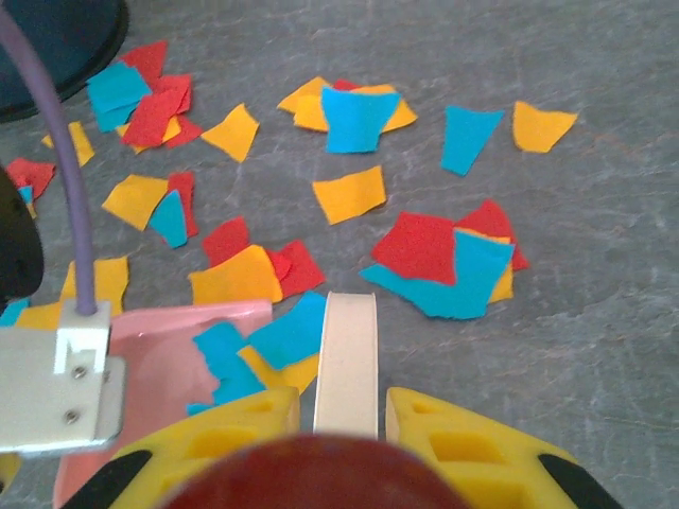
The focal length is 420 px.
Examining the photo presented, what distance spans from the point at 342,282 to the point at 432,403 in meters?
0.226

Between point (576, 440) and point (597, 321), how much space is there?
77mm

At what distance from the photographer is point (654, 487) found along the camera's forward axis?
0.231 meters

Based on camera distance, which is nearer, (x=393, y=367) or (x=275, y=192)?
(x=393, y=367)

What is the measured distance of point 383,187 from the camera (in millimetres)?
336

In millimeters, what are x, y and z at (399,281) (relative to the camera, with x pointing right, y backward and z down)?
(40, -301, 22)

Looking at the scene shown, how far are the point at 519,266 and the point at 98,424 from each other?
26.8 cm

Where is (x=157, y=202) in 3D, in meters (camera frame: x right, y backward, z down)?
(-0.163, -0.362, -0.043)

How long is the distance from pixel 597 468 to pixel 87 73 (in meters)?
0.562

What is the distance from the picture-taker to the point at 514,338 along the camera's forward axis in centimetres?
27.4

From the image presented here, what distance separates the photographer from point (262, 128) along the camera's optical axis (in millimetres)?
381

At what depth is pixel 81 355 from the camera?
19.2 cm

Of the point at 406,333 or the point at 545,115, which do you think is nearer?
the point at 406,333

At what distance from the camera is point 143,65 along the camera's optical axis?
442 millimetres

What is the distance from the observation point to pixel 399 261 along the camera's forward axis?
307mm

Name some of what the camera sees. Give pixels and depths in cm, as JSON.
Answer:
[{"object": "dustpan", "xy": [149, 371], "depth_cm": 29.8}, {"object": "scraps", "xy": [435, 249], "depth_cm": 30.7}]

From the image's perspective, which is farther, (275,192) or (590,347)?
(275,192)

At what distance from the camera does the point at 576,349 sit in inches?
10.48
